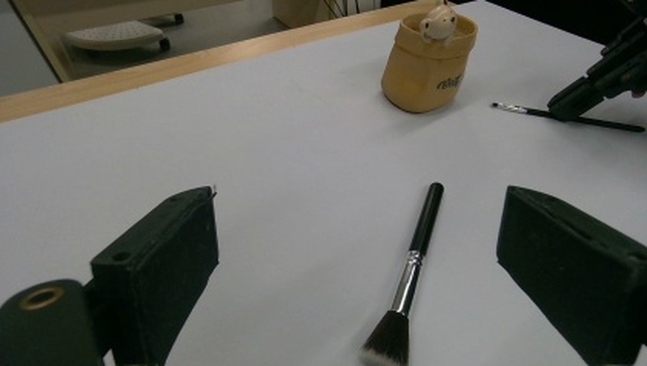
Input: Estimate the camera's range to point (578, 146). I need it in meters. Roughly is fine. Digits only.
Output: 0.32
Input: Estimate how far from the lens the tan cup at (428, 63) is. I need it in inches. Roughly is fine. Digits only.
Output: 12
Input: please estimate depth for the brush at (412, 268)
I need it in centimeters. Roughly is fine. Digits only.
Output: 21
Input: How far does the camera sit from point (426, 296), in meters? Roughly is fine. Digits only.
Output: 0.21
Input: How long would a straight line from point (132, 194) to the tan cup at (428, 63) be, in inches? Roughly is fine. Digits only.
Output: 11
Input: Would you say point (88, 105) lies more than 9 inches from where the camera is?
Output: yes
